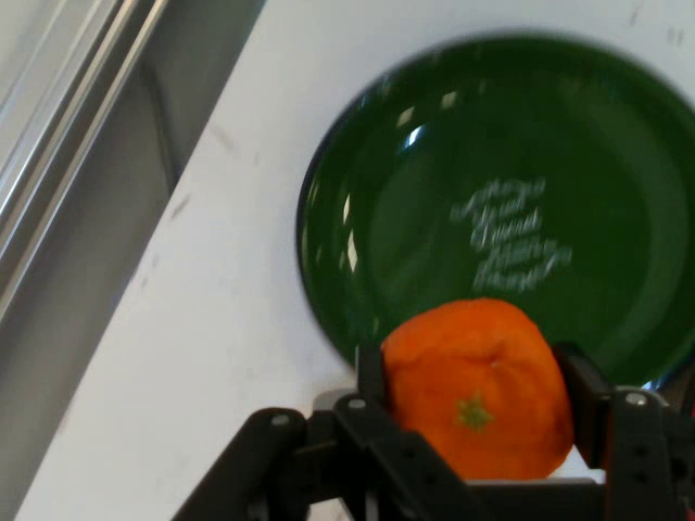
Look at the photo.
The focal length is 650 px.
Relative to the camera, the orange located at (477, 388) sits at a depth of 16.1 centimetres.
Relative to the camera, the green plate located at (359, 239) sits at a depth of 38.9 centimetres.
Relative to the camera, the surface at (41, 239) sits at a depth of 53.2 centimetres.
